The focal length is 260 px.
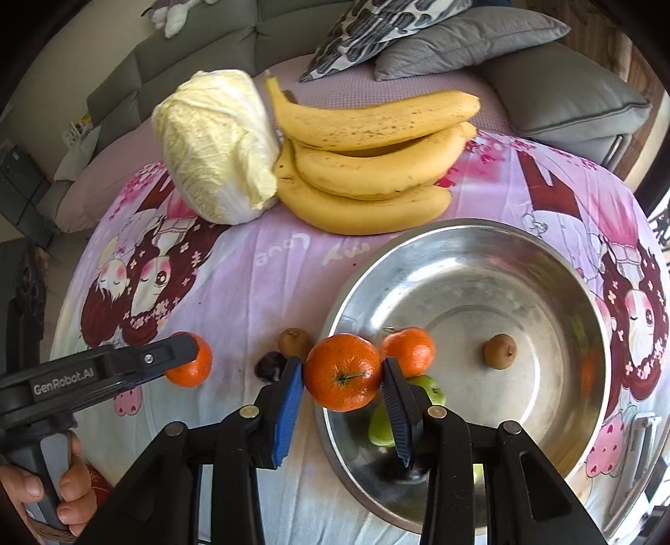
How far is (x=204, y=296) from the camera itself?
0.24 m

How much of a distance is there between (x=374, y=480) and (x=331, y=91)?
551 mm

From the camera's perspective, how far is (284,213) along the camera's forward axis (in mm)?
259

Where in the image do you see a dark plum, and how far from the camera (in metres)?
(270, 366), 0.185 metres

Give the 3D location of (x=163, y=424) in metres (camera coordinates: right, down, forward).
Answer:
(-0.179, 0.131, 0.191)

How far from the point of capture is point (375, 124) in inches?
6.54

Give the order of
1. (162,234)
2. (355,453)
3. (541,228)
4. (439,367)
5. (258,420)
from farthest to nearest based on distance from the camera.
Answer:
(162,234) > (541,228) > (439,367) > (355,453) > (258,420)

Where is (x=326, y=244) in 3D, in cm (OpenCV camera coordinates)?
(-1.2, -4.8, 23.7)

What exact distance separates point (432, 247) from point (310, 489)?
0.689 ft

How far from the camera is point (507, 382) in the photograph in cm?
15.9

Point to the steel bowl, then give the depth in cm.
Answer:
(482, 289), 19.0 cm

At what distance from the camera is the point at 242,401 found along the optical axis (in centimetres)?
19.1

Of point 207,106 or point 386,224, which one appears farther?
point 386,224

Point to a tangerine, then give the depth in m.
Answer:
(408, 350), 0.155 m

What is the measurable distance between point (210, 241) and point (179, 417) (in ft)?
0.64

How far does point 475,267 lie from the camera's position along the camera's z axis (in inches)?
7.63

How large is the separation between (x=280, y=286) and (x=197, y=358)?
10.0cm

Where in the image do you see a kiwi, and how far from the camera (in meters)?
(501, 351), 0.150 meters

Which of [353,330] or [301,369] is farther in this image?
[353,330]

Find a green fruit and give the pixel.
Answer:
[429, 386]

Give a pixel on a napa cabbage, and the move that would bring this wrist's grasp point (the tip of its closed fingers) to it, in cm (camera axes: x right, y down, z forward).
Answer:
(218, 147), offset (-9.2, -14.7, 2.4)

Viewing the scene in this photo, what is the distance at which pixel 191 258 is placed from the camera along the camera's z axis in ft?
0.87

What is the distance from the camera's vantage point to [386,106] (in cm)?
16.1
